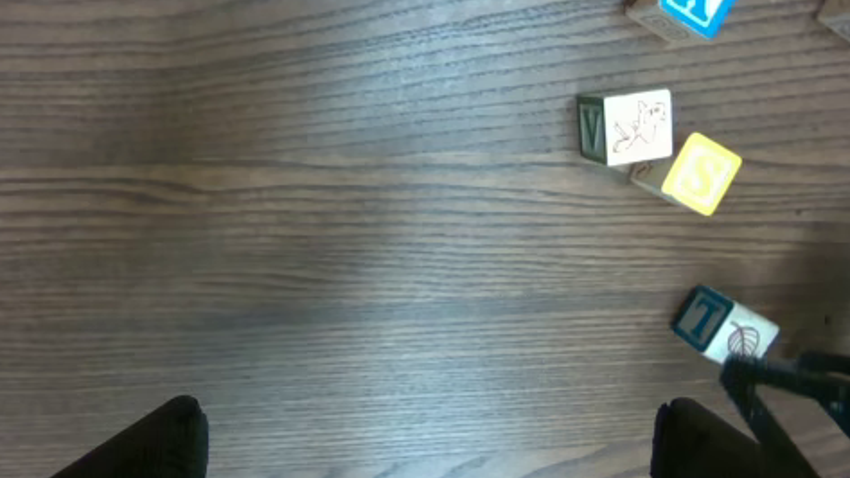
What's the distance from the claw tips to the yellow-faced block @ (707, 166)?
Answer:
8.5 inches
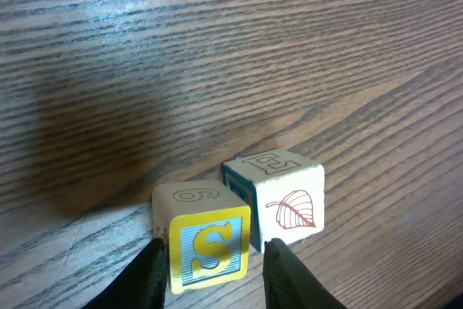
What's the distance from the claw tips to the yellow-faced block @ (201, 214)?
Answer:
0.6 inches
